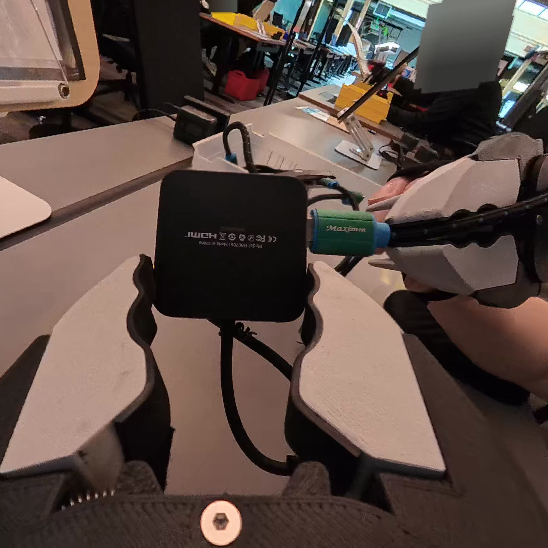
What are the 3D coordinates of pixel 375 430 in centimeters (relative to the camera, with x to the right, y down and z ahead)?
(1.9, 3.1, 6.9)

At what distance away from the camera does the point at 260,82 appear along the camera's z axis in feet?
15.410

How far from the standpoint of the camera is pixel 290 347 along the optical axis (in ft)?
1.169

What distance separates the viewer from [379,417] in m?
0.071

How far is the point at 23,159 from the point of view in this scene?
42.2 centimetres

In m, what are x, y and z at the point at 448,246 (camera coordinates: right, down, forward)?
(0.075, -0.012, 0.162)

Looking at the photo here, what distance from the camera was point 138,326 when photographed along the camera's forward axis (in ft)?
0.300

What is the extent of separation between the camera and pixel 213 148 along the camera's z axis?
0.459 meters

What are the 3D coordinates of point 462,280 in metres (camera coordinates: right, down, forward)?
(0.086, 0.004, 0.173)

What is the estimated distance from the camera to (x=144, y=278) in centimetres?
11.1

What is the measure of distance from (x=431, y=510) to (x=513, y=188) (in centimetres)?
18.7

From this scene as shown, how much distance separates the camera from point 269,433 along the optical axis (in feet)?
0.884

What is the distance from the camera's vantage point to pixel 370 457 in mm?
64
